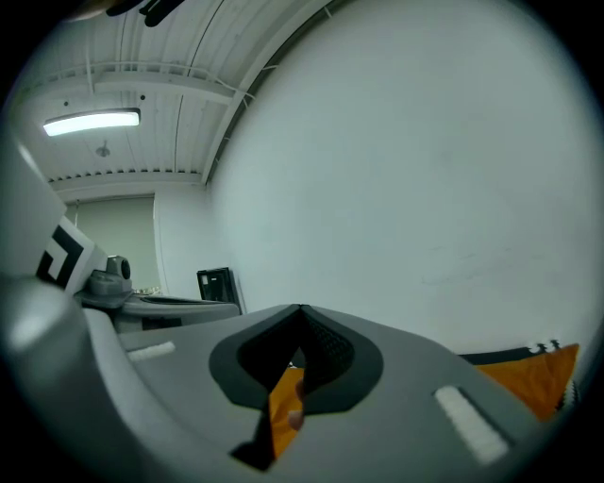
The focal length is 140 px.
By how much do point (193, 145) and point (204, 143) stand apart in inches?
6.45

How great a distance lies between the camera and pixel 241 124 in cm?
122.2

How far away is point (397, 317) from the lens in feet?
1.371

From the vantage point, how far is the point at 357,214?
1.680 ft

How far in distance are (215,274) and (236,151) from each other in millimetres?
1428

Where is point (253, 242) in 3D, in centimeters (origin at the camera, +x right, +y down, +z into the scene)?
(-40.8, 3.8, 117.2)

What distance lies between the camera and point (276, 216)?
893mm

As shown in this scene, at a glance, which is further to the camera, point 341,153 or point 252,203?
point 252,203

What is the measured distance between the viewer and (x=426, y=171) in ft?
1.057

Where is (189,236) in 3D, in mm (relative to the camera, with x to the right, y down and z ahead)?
(-1971, -37, 2129)

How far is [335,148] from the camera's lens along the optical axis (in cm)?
53.7

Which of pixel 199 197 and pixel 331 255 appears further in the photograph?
pixel 199 197

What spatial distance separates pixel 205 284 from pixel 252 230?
991 mm

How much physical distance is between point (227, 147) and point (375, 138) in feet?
6.050

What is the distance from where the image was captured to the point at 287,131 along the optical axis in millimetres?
740

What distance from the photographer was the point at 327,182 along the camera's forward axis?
1.933 feet

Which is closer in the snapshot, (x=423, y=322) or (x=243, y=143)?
(x=423, y=322)
